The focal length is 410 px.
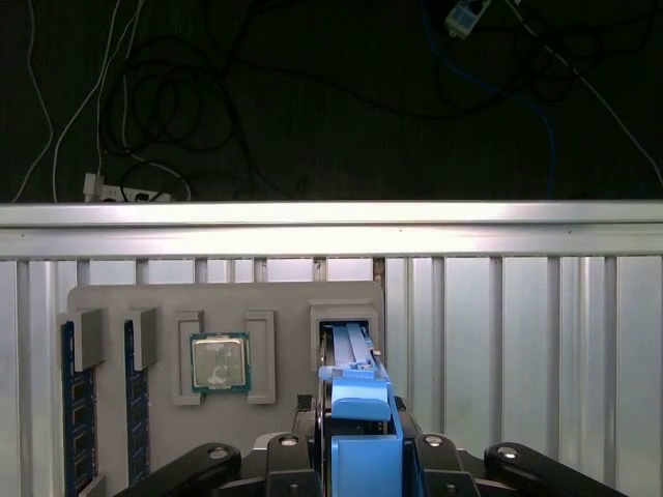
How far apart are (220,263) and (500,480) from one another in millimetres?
214

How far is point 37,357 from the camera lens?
0.273 metres

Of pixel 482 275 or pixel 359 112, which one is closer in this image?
pixel 482 275

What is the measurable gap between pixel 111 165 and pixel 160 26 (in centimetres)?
40.2

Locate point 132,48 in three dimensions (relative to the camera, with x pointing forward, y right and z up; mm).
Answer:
(1109, -546, 564)

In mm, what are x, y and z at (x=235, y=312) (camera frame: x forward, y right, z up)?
(262, -61, -37)

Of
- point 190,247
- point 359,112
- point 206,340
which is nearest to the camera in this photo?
point 206,340

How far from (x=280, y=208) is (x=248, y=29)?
40.42 inches

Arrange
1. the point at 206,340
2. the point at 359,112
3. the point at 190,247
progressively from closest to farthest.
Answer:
the point at 206,340, the point at 190,247, the point at 359,112

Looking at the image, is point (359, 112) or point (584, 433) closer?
point (584, 433)

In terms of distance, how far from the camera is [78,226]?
273mm

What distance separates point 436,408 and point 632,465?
142 millimetres

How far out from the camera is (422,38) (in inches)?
43.48

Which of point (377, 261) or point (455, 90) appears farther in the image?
point (455, 90)

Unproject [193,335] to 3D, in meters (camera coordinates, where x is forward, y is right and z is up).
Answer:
(0.255, -0.086, -0.051)

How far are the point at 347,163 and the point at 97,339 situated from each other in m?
0.923

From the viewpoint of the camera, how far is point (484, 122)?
1.113 meters

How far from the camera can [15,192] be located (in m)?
1.110

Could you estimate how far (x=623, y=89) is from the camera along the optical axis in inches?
44.03

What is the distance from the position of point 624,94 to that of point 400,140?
2.086 feet

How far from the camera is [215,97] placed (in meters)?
1.107

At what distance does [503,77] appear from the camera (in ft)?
3.643

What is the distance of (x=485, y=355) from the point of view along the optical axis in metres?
0.278
